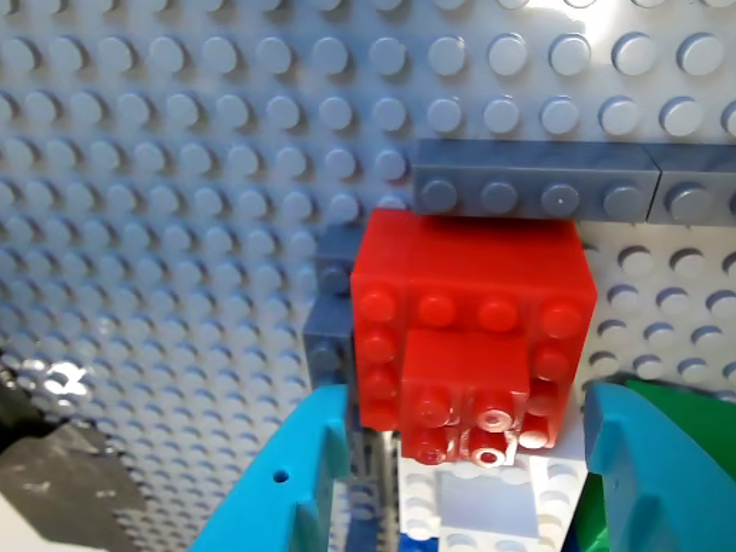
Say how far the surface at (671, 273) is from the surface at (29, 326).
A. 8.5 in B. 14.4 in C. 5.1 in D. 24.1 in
C

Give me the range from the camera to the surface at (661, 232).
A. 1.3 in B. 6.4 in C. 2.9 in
C

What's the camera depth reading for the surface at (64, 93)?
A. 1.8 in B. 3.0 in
B

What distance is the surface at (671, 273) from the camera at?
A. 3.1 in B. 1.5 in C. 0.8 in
A

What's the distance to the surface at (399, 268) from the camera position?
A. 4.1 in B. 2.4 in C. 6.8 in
B

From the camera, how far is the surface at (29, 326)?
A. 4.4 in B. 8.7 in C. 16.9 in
A

